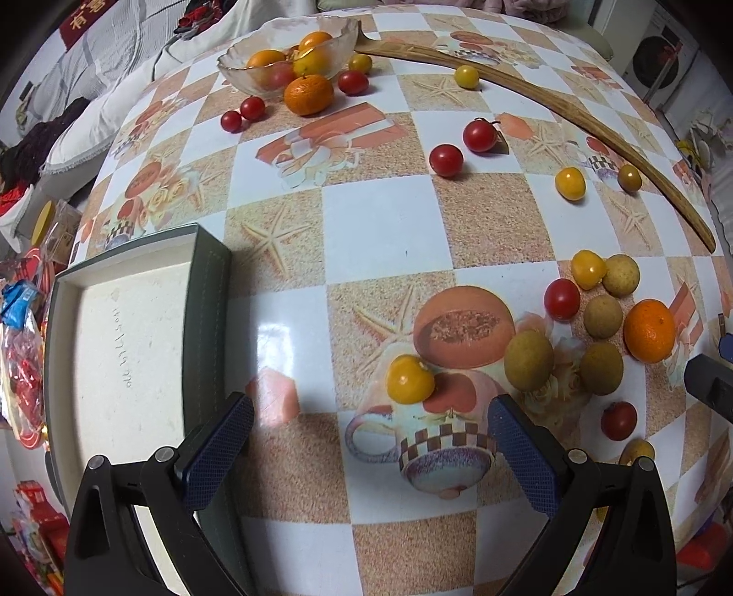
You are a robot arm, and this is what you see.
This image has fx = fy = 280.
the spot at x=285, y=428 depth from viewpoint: 130 mm.
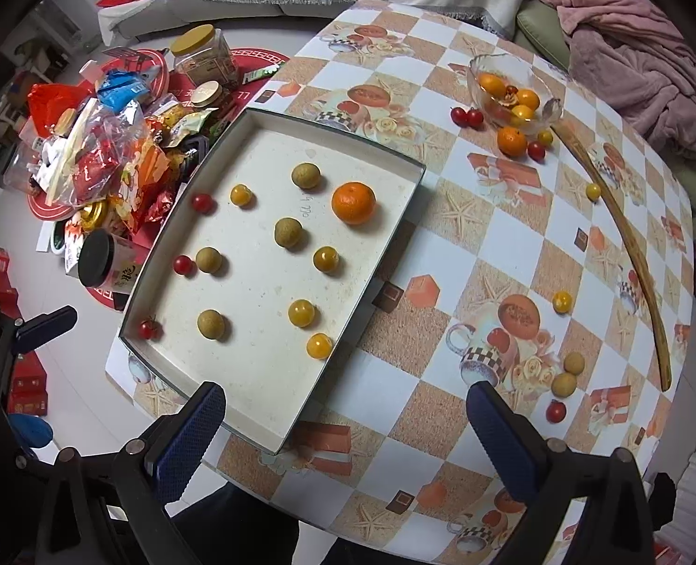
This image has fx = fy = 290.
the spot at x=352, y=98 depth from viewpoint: 297 mm.
